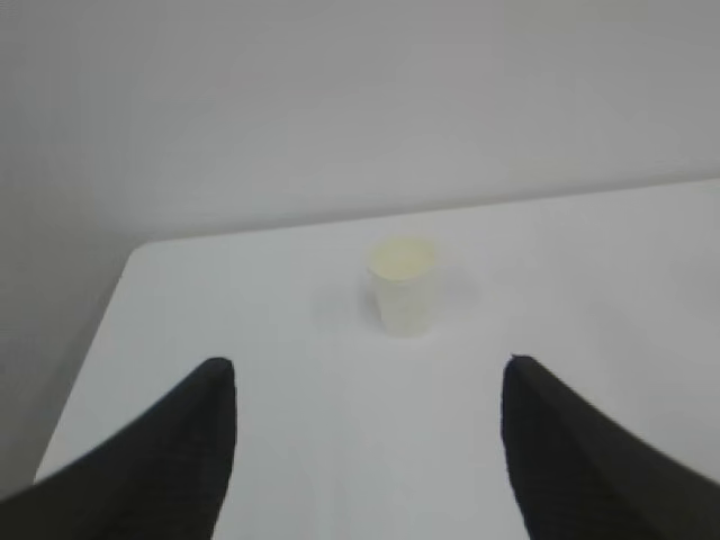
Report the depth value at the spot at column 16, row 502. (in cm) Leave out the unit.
6.9
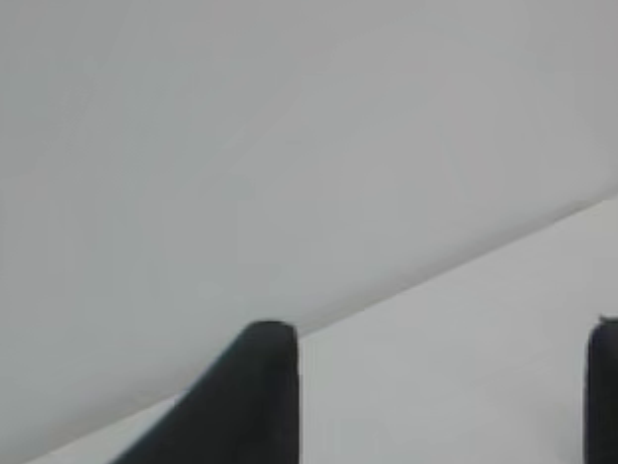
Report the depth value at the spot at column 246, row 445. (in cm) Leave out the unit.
9.6
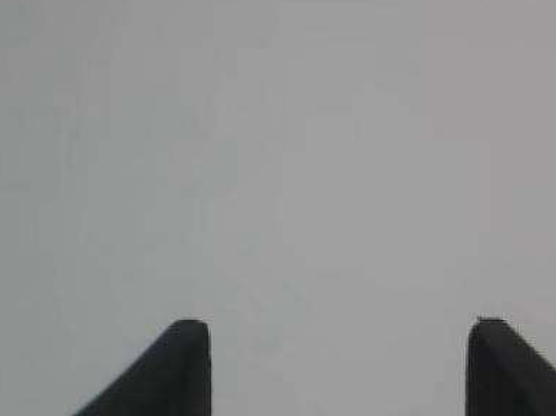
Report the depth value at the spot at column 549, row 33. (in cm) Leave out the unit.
34.2
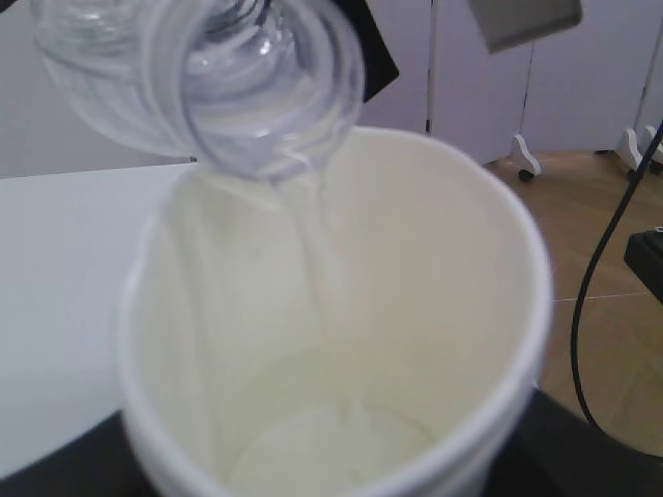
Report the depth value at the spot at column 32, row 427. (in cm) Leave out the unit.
29.1
